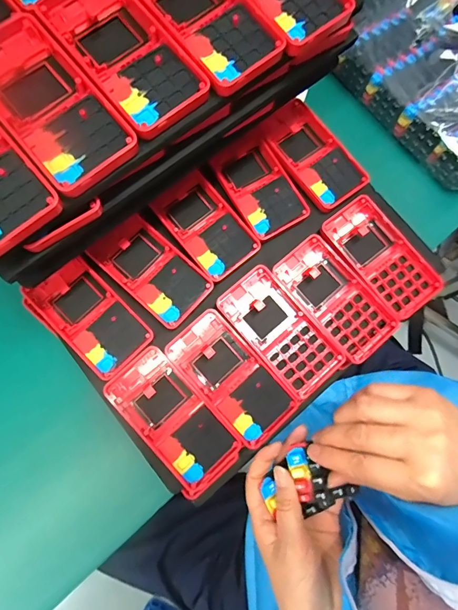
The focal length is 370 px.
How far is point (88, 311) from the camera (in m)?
0.343
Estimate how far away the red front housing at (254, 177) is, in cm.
38.0
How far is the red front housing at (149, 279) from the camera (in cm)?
36.1
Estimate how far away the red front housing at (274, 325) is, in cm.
35.6
